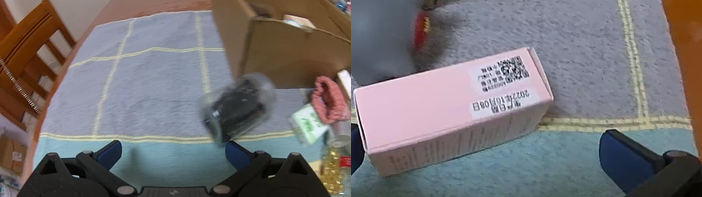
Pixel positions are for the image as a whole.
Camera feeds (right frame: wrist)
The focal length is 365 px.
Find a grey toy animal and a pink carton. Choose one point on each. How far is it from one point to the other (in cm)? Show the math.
Grey toy animal: pixel (369, 24), depth: about 16.4 cm
Pink carton: pixel (452, 108), depth: about 13.8 cm
Gap across the image: about 5.4 cm
Depth gap = 16.4 - 13.8 = 2.6 cm
Distance = sqrt(gap across the image^2 + depth gap^2) = sqrt(5.4^2 + 2.6^2) = 6.0 cm
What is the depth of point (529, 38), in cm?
20.8
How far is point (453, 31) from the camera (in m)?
0.206
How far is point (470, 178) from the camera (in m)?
0.164
